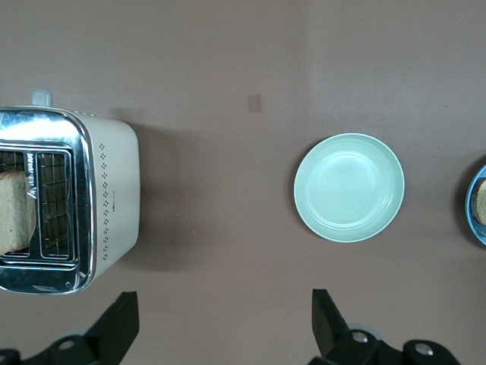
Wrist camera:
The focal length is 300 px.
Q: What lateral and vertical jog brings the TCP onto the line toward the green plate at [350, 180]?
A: Translate 203 millimeters to the right and 38 millimeters up.
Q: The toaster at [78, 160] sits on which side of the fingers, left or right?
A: left
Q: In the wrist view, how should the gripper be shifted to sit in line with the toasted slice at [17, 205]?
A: 284 millimeters to the left and 18 millimeters up in the gripper's frame.
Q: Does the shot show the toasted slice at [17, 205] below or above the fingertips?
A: In the shot, the toasted slice at [17, 205] is above the fingertips.
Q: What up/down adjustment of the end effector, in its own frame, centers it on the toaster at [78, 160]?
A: That's 76 millimeters up, gripper frame.
